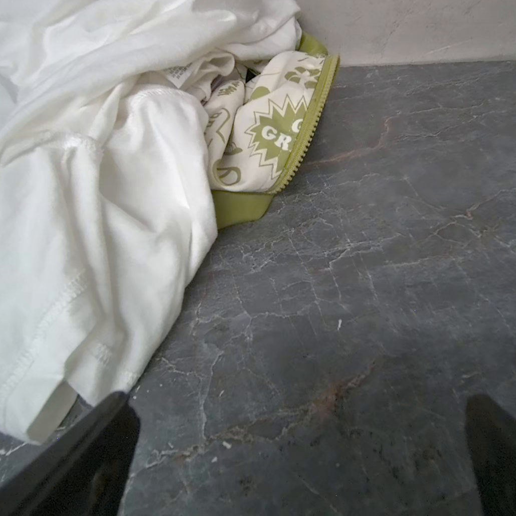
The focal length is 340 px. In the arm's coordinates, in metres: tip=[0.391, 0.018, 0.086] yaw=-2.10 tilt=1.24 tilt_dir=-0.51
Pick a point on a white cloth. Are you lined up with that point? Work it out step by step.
White cloth: at (51, 191)
Going straight down, the gripper lands at: (306, 465)
Error right in the picture: about -0.114 m
Error up in the picture: about 0.088 m
Picture right, in the arm's axes = (cos(yaw), sin(yaw)) = (cos(-2.10), sin(-2.10)) = (-0.505, -0.863)
Picture up, in the arm's axes = (-sin(yaw), cos(yaw)) = (0.863, -0.505)
Move = error right * picture right + error up * picture up = -0.114 * (-0.505, -0.863) + 0.088 * (0.863, -0.505) = (0.134, 0.054) m
Goal = tip + move = (0.391, 0.018) + (0.134, 0.054) = (0.525, 0.072) m
Distance to move = sqrt(0.134^2 + 0.054^2) = 0.144 m
Lined up (within 0.02 m)? 0.144 >= 0.02, so no
